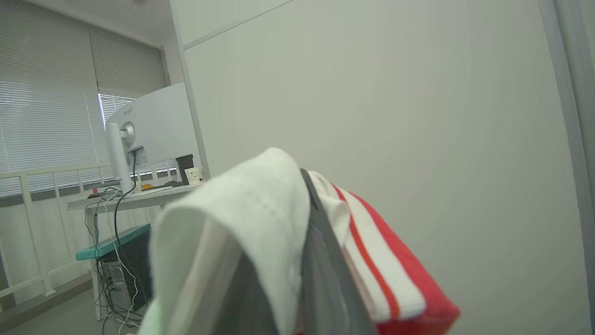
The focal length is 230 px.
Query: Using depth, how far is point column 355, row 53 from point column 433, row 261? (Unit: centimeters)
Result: 48.9 centimetres
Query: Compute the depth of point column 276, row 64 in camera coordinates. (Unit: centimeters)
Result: 54.4 centimetres
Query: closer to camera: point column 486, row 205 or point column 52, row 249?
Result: point column 486, row 205
